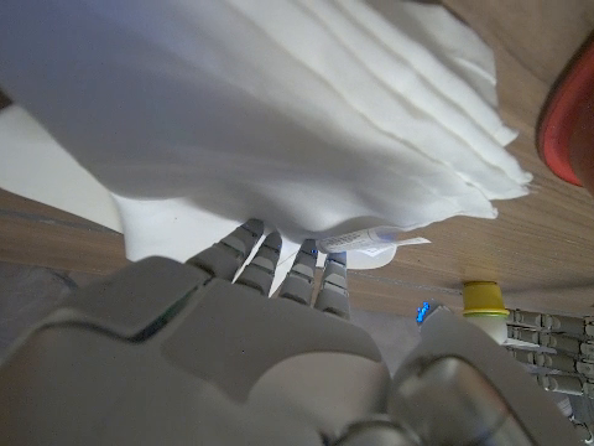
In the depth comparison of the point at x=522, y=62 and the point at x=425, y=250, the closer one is the point at x=522, y=62.
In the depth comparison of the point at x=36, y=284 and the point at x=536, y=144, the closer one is the point at x=536, y=144.
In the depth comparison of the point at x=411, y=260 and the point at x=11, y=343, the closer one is the point at x=411, y=260.
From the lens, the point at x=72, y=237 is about 30.9 centimeters away.
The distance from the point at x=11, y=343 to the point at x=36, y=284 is 8.1 centimeters.
